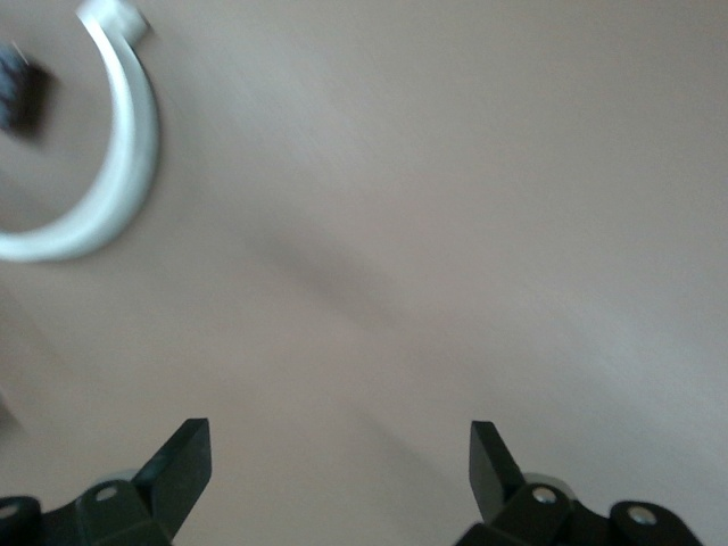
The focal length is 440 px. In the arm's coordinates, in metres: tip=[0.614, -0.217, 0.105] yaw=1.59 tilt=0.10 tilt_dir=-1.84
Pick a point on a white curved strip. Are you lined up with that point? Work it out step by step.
White curved strip: at (115, 23)
Spot straight below the gripper: (368, 368)
Gap right in the image ≈ -0.143 m
Gap up in the image ≈ 0.207 m
Image right, in the arm's axes = (cos(yaw), sin(yaw)) = (cos(1.59), sin(1.59)) = (-0.019, 1.000)
Image up, in the arm's axes = (-sin(yaw), cos(yaw)) = (-1.000, -0.019)
Move = gap right × image right + gap up × image up = -0.143 × (-0.019, 1.000) + 0.207 × (-1.000, -0.019) = (-0.204, -0.147) m
Goal = tip + move = (0.614, -0.217) + (-0.204, -0.147) = (0.410, -0.364) m
Length of the move = √((-0.204)² + (-0.147)²) = 0.251 m
Lined up (within 0.02 m)? 0.251 ≥ 0.02, so no
